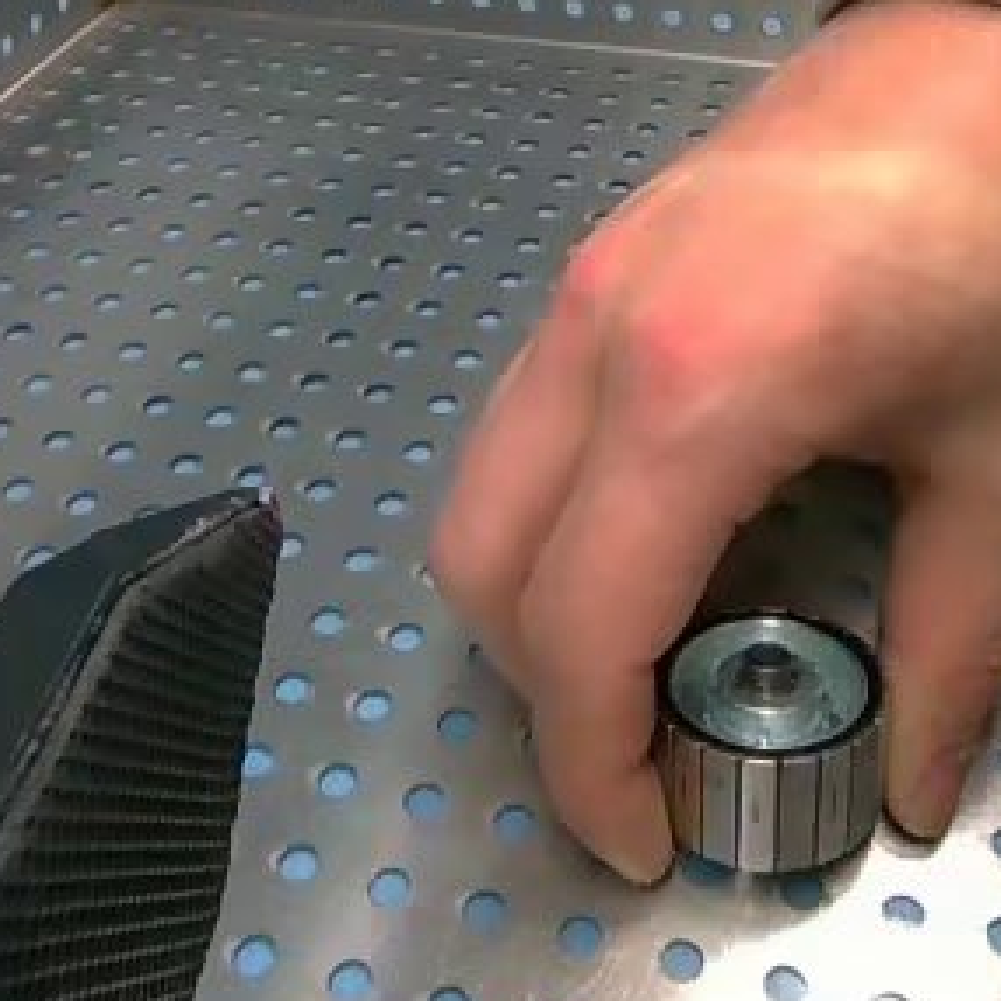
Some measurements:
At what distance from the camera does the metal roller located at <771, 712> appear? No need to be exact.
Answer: Approximately 194mm.
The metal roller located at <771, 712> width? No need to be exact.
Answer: About 30mm across.
